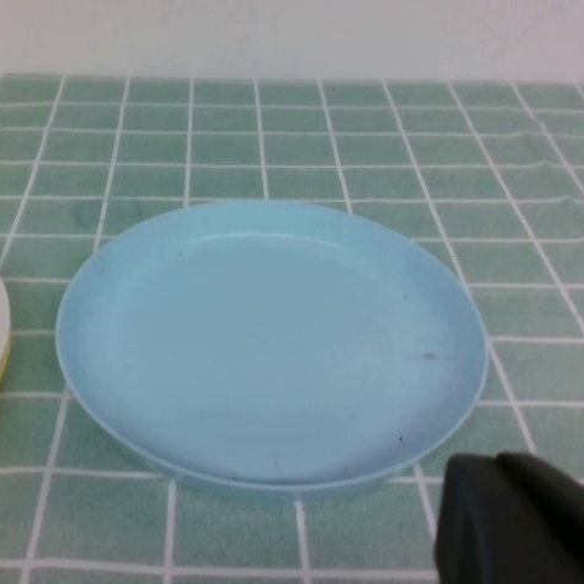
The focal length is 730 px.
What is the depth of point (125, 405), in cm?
31.2
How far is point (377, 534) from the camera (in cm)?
27.1
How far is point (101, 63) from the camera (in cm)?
53.0
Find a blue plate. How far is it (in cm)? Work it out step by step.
Pixel: (270, 341)
Endpoints: (56, 323), (486, 369)
Size in pixels = sqrt((486 - 56)**2 + (369 - 323)**2) = 432 px
True size ~ 18.7 cm
Depth = focal length * true size / size in pixels = 730 * 18.7 / 432 = 31.6 cm
